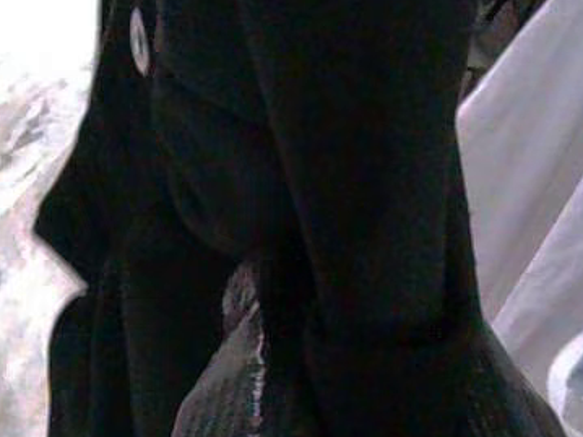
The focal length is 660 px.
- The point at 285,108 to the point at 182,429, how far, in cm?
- 3.2 cm.
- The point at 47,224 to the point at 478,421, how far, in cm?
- 18.1 cm.
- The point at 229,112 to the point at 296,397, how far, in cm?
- 3.5 cm.
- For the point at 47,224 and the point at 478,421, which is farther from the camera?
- The point at 47,224.
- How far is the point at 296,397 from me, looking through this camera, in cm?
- 6.0 cm.
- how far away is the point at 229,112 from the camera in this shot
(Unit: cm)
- 7.9 cm.
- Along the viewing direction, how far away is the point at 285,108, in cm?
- 5.9 cm.
